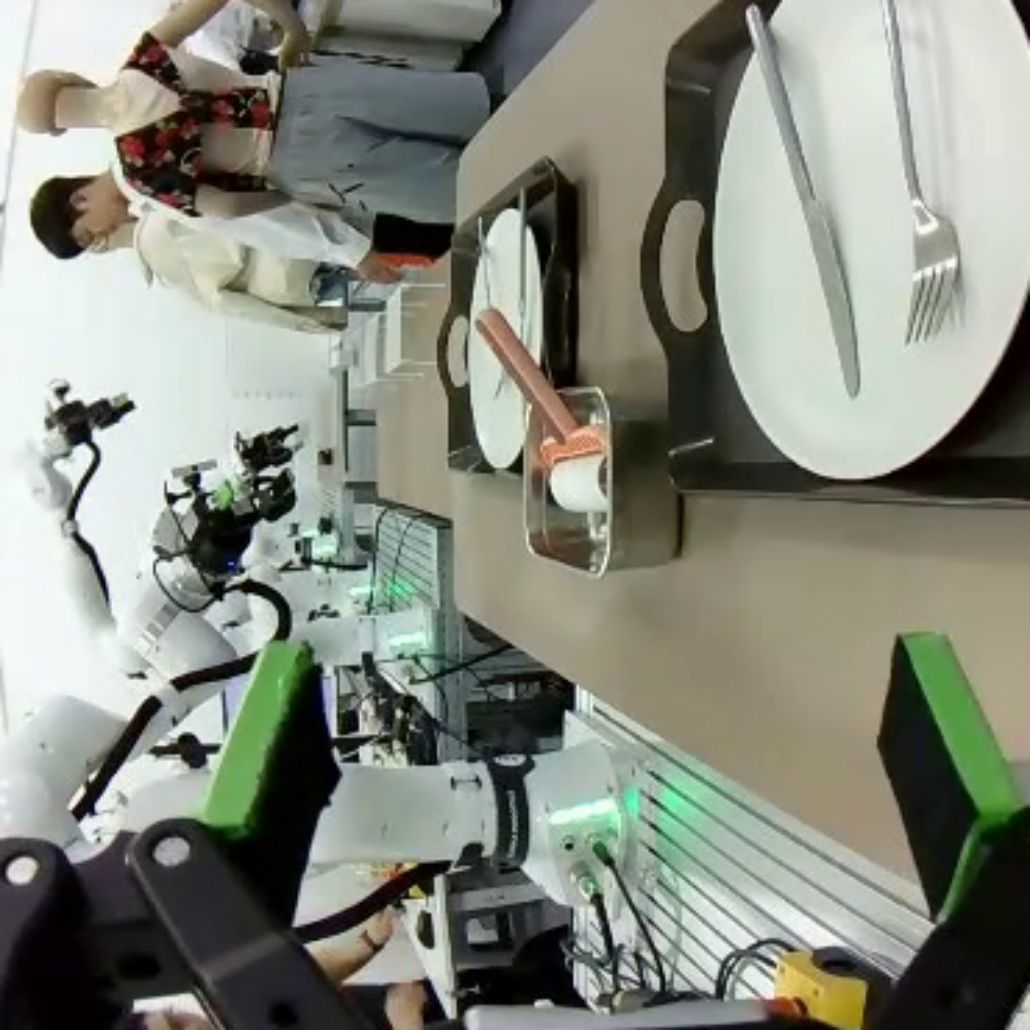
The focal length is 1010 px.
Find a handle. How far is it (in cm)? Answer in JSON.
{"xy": [491, 321], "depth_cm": 72.0}
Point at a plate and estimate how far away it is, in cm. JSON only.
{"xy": [967, 51], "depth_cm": 39.0}
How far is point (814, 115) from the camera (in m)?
0.509
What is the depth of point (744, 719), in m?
0.574
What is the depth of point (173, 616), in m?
1.191
